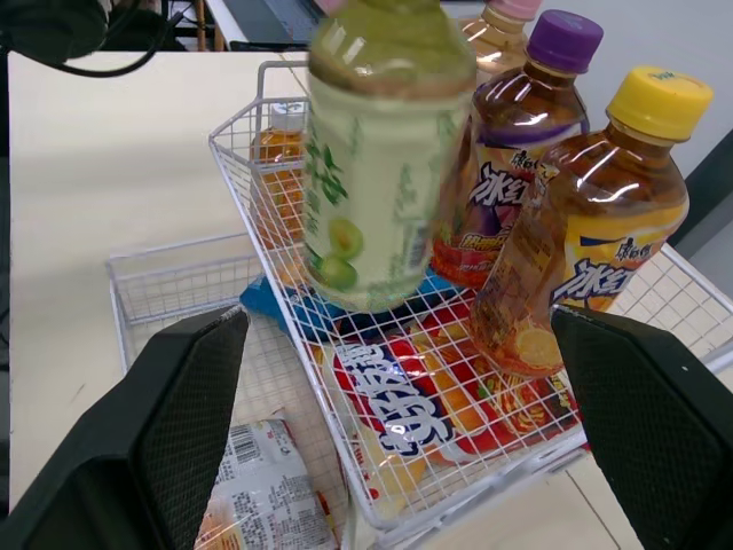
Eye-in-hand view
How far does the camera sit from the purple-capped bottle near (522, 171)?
23.9 centimetres
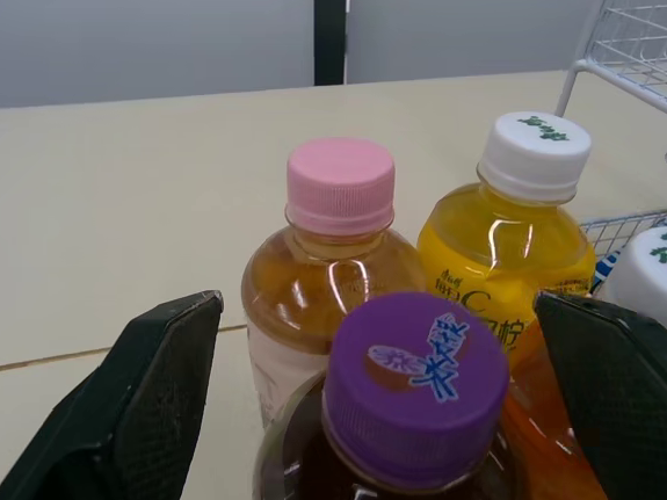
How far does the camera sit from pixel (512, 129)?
13.3 centimetres
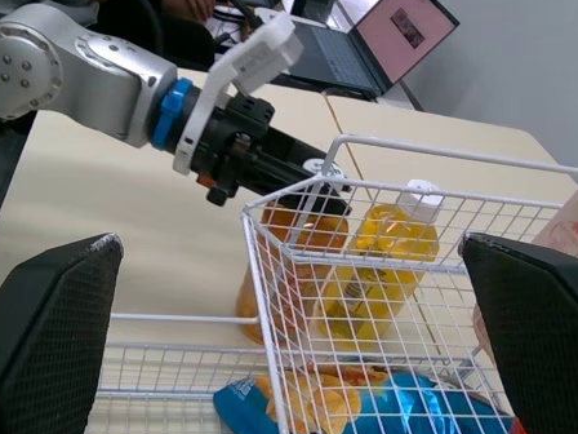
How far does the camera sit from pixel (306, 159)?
34.0 centimetres
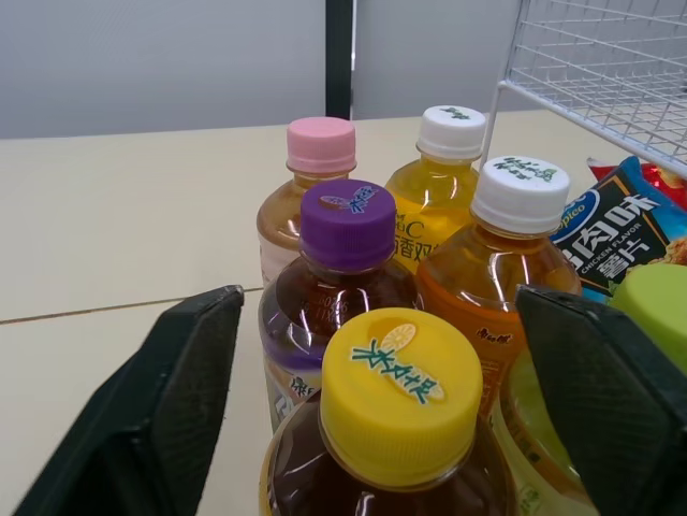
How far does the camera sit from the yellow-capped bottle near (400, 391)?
7.1 centimetres
